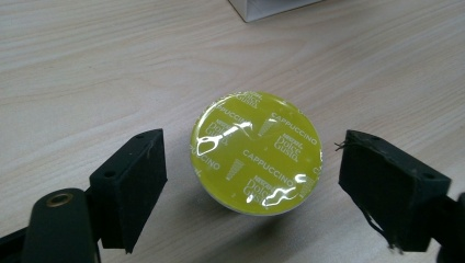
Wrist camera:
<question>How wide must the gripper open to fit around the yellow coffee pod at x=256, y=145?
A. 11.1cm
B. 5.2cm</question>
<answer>B. 5.2cm</answer>
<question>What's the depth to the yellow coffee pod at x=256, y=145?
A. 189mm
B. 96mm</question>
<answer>B. 96mm</answer>
